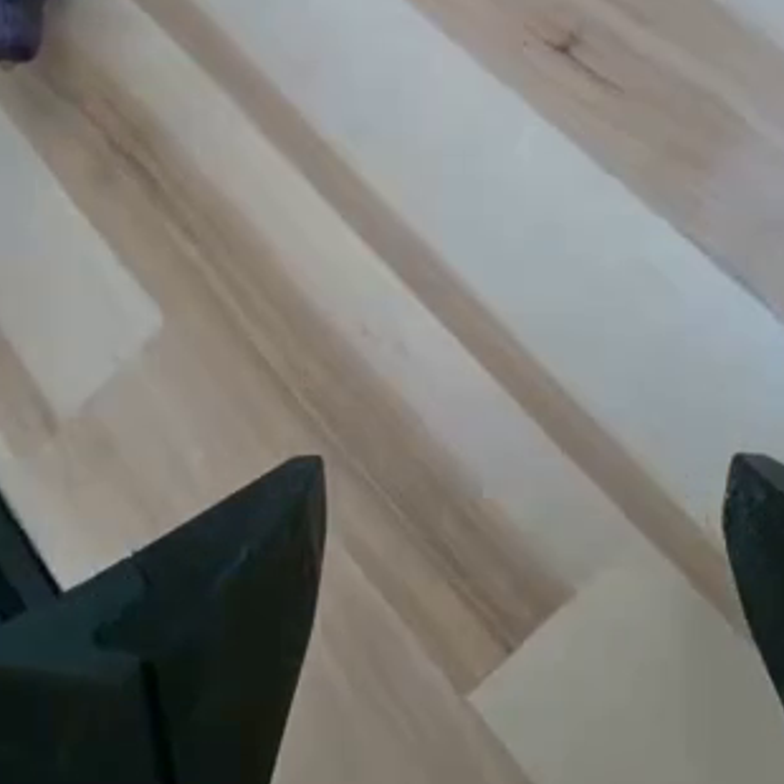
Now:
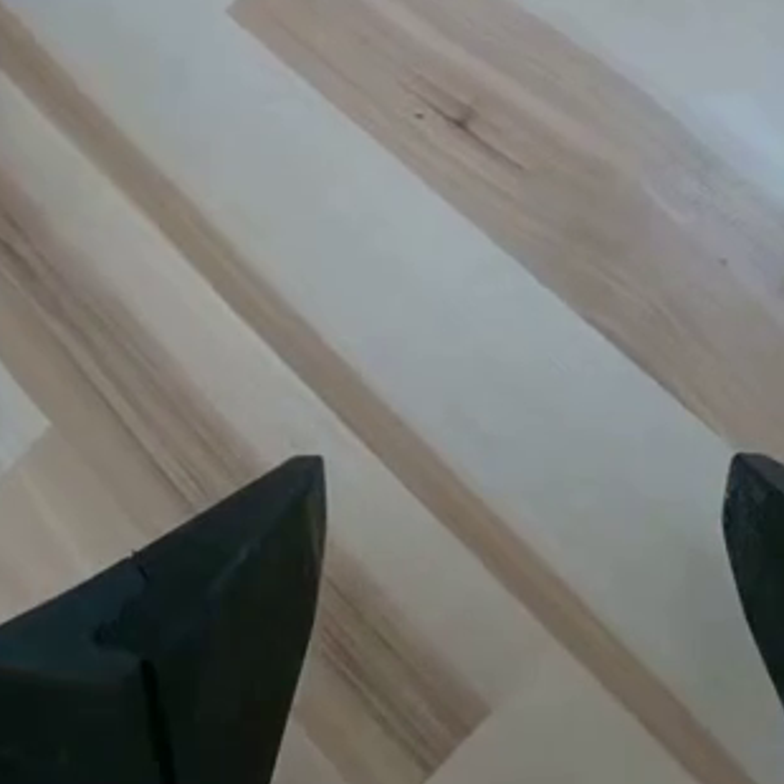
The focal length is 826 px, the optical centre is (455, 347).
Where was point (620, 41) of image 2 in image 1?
out of view
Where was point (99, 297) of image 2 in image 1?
[217, 206]
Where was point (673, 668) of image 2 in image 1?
hidden
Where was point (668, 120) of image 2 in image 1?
[768, 47]
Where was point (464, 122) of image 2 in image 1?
[566, 48]
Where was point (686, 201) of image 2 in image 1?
[783, 123]
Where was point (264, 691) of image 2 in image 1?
on the gripper
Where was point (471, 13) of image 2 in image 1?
out of view
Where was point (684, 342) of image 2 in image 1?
[776, 255]
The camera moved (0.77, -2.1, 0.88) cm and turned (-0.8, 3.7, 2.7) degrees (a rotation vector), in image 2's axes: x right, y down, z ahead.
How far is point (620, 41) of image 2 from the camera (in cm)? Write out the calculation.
In image 1: out of view, so can't triangulate
Estimated depth: about 15.9 cm
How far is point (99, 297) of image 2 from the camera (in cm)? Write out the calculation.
In image 1: (217, 206)
Lens distortion: small
Without the rotation = (217, 206) rotated by (0.8, -3.7, -2.7) degrees = (151, 204)
Shift in y = 204 - 297 = -93 px
Pixels from centre = 204 - 347 = -143 px
Depth = (focal length * move down - pixels from centre * move ahead) / shift = (826 * (-2.1) - (-143) * 0.88) / (-93) = (-1734.6 - (-125.84)) / (-93) = -1608.76 / (-93) = 17.3 cm
